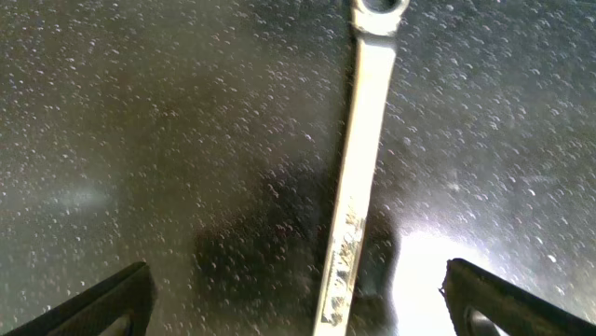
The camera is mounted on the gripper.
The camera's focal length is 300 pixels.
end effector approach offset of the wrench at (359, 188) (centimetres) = 3
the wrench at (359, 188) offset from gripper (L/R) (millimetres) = right: 24
